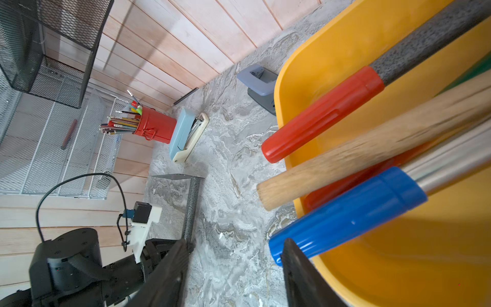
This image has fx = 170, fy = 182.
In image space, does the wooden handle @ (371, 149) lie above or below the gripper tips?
Above.
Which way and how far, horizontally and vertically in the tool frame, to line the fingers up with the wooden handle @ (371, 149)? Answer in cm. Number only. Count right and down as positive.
+9.6, -3.5
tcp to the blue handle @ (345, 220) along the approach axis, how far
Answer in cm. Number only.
2.4
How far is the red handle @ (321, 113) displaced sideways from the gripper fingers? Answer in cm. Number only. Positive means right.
+7.4
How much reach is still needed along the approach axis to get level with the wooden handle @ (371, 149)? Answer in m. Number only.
0.048
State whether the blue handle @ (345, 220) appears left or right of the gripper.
right
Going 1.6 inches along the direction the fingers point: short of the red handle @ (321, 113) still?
Yes.
